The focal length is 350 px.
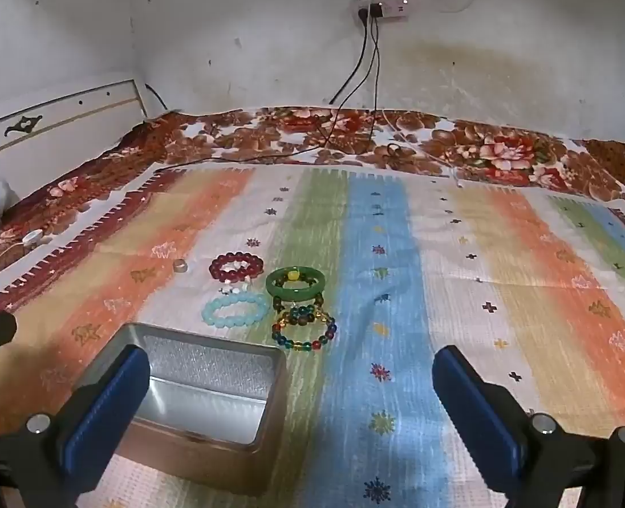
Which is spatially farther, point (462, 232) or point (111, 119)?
point (111, 119)

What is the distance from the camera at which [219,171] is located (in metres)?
0.827

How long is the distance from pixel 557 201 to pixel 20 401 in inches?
42.23

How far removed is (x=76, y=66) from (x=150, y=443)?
50.14 inches

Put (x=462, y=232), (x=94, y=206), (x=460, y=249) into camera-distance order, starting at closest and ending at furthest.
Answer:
(x=460, y=249) < (x=462, y=232) < (x=94, y=206)

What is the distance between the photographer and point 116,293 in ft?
1.345

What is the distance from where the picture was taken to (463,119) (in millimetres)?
1078

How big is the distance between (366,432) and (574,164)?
105.2cm

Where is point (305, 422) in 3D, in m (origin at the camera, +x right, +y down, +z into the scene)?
(-0.004, 0.140, 0.269)

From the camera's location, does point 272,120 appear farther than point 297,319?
Yes

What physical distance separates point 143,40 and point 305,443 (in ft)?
5.008

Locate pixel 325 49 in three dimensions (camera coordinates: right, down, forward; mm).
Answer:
(52, -705, 1065)

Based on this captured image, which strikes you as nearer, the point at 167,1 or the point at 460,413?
the point at 460,413

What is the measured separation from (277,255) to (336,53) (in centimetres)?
90.0

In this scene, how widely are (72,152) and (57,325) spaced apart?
83.8 centimetres

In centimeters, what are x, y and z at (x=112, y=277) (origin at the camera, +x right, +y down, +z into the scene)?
(-28.5, 3.4, 44.3)

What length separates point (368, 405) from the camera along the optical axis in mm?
279

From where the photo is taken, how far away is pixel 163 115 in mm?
1187

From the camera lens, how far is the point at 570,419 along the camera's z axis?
0.238m

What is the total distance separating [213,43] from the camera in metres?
1.116

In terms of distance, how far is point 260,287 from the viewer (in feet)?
1.449

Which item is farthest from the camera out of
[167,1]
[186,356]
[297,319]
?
[167,1]

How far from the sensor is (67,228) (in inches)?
22.58
